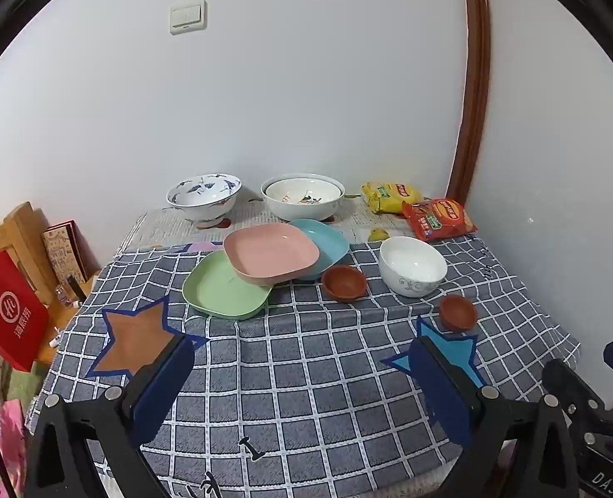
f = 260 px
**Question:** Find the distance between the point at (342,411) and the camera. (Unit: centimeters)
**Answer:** About 25 cm

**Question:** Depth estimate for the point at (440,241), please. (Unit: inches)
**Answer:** About 22 in

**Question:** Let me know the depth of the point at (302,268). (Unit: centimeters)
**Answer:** About 40 cm

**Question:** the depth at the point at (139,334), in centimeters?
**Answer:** About 30 cm

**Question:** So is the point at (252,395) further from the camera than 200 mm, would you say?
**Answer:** Yes

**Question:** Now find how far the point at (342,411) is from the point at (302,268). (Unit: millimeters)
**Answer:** About 222 mm

